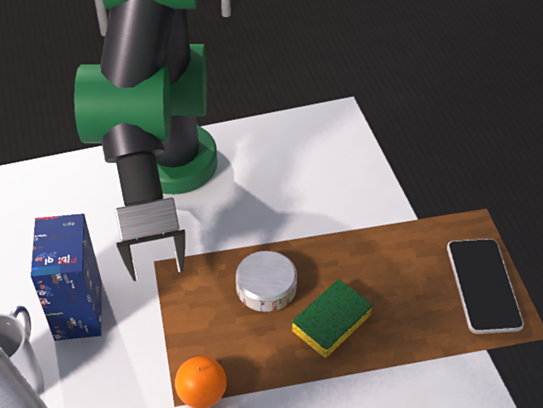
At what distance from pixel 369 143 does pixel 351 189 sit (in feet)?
0.35

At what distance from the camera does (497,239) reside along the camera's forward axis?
48.05 inches

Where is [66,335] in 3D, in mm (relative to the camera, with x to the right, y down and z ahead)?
(-273, 175, 1094)

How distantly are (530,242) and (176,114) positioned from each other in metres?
1.16

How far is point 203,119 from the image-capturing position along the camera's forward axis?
7.464 ft

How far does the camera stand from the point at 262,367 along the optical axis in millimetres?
1079

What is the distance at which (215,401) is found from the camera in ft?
3.34

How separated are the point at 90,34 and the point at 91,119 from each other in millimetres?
1577

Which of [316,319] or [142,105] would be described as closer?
[142,105]

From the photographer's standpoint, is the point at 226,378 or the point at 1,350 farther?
the point at 226,378

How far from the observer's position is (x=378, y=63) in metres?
2.44

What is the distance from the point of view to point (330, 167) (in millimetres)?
1312

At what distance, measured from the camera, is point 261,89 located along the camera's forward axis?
2.36m

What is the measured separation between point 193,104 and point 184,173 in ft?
0.47

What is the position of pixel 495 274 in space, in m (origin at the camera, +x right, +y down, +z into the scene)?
(0.320, 0.100, 1.170)

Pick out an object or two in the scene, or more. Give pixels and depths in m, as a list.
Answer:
- box [67, 276]: 0.996 m
- sponge [332, 318]: 1.097 m

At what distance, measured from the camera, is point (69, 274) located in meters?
0.99

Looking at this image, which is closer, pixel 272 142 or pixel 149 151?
pixel 149 151
